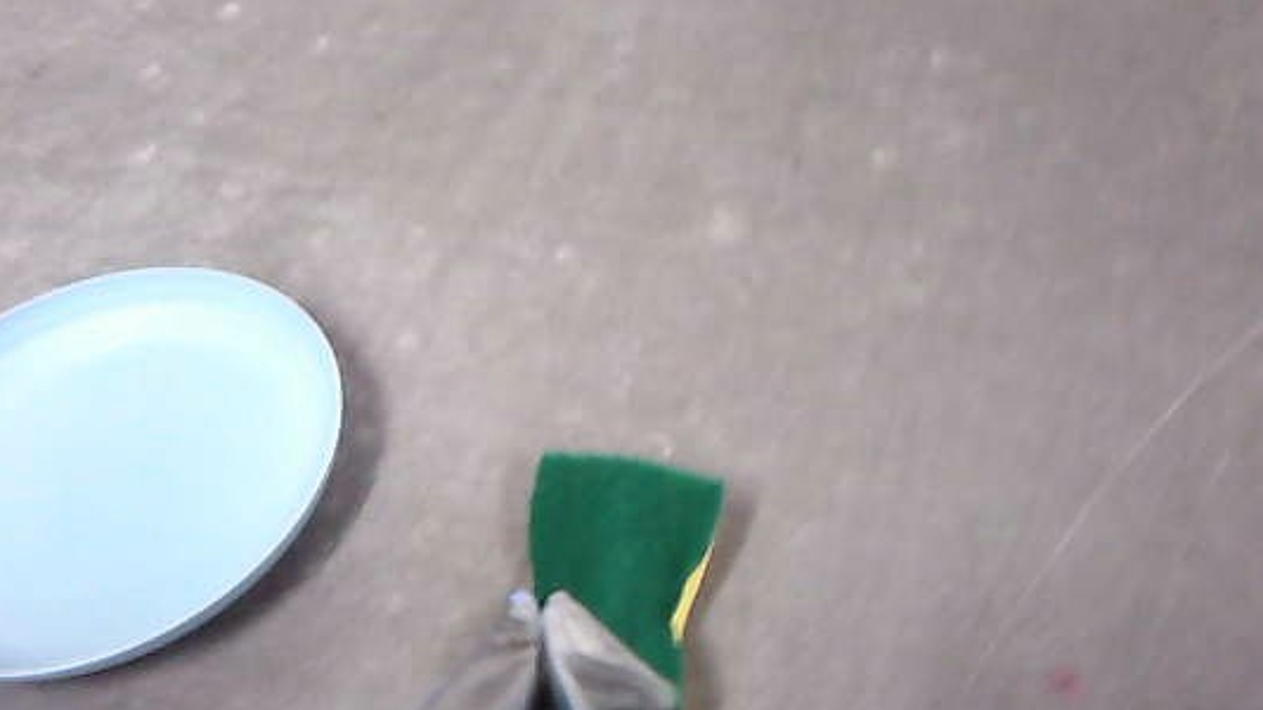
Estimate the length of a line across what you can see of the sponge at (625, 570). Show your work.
True span ≈ 6.2 cm
Edge pixels: (528, 548), (701, 587)
Span in the image = √((701 − 528)² + (587 − 548)²) = 177 px
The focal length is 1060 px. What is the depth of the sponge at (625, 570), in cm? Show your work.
Distance = focal length × true span ÷ span in the image = 1060 × 6.2 ÷ 177 = 37.1 cm
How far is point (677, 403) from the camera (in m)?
0.438
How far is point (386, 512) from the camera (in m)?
0.422
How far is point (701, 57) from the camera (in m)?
0.590
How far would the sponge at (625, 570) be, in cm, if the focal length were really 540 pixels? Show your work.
Distance = focal length × true span ÷ span in the image = 540 × 6.2 ÷ 177 = 18.9 cm
